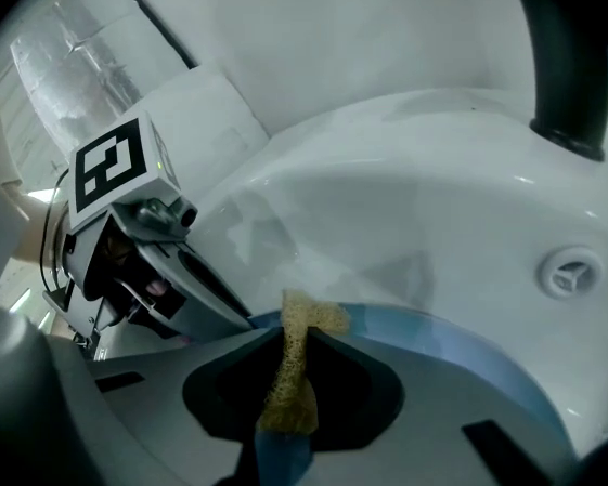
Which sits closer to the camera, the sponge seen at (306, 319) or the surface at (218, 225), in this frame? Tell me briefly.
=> The nearer one is the sponge seen at (306, 319).
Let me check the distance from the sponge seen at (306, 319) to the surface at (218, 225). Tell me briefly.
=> Approximately 0.153 meters.
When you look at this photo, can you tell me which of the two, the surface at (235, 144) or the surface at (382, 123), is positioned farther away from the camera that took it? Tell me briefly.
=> I'd go with the surface at (235, 144).
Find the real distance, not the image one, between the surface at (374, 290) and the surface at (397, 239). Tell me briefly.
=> About 0.055 meters, straight-line.
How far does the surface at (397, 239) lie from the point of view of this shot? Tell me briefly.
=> Maybe 0.093 meters.
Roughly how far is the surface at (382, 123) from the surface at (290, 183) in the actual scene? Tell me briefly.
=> Close to 0.092 meters.
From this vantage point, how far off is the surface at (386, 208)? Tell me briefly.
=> Around 0.089 meters.
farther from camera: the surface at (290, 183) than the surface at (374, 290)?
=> yes
